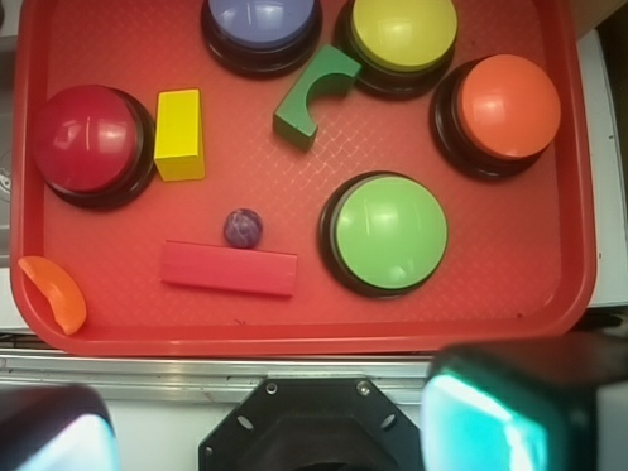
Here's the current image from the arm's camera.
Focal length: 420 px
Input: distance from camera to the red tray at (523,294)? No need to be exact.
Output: Approximately 31 centimetres.
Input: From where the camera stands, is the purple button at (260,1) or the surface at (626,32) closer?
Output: The closer one is the purple button at (260,1).
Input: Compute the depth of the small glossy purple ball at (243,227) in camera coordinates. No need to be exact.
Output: About 27 centimetres.
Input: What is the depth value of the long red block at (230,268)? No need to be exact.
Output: It's 27 centimetres away.
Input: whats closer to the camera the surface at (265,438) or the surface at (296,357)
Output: I'd say the surface at (265,438).
